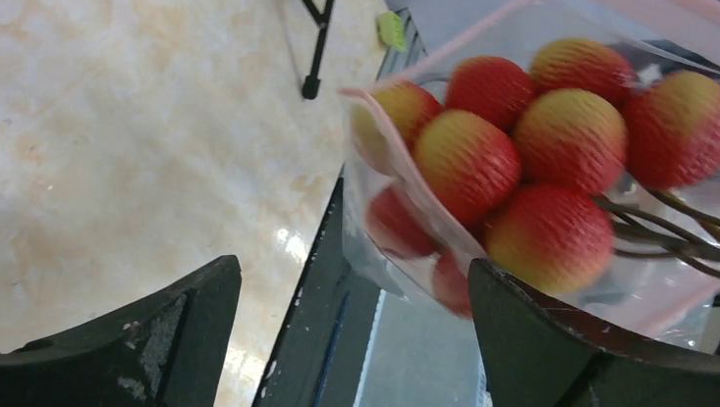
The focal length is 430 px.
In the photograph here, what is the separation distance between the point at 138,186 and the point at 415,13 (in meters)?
0.591

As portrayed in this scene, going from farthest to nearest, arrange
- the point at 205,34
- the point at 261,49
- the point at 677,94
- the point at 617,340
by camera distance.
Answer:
the point at 261,49
the point at 205,34
the point at 677,94
the point at 617,340

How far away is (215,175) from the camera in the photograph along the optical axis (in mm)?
305

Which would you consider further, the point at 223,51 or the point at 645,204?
the point at 223,51

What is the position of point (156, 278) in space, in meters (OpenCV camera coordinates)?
(-0.124, 0.045, 0.253)

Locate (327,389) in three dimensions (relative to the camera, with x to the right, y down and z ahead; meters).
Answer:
(-0.029, 0.165, 0.368)

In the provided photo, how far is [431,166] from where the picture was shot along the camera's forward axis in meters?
0.138

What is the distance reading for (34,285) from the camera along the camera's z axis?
197 millimetres

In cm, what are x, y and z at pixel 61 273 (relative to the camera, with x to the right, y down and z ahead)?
(-15.1, 3.5, 20.8)

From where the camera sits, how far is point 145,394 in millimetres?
82

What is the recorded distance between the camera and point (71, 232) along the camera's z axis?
21.6 cm

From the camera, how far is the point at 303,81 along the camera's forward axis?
1.372 feet

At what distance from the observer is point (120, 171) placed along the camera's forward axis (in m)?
0.244

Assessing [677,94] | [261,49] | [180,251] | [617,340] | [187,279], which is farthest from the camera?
[261,49]

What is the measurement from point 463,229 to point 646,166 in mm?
65

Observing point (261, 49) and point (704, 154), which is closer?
point (704, 154)

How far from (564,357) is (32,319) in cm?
22.7

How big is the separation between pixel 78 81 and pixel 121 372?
218 millimetres

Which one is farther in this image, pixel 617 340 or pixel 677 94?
pixel 677 94

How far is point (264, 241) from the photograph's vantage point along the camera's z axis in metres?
0.338

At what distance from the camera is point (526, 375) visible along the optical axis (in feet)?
0.319

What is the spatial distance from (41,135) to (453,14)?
63.8cm

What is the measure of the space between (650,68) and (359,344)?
0.347 m
